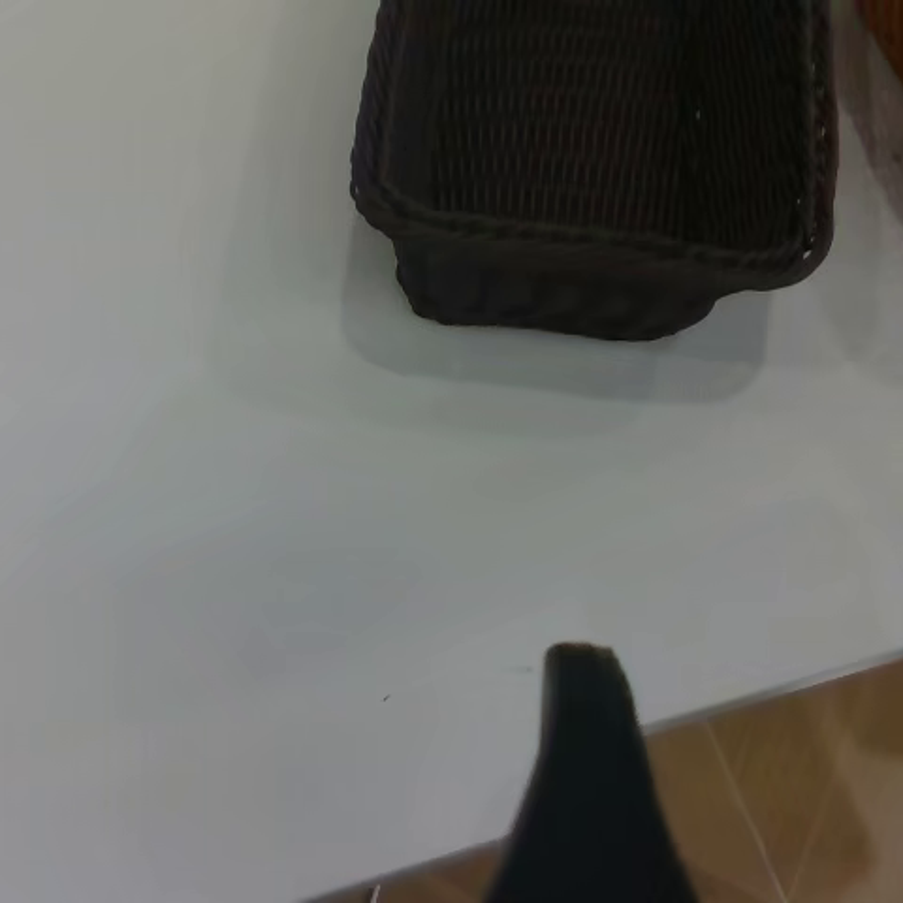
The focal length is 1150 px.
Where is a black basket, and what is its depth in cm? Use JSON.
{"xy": [602, 162], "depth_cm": 58.9}
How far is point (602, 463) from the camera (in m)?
0.530
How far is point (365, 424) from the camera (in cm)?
53.9
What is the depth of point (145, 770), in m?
0.465
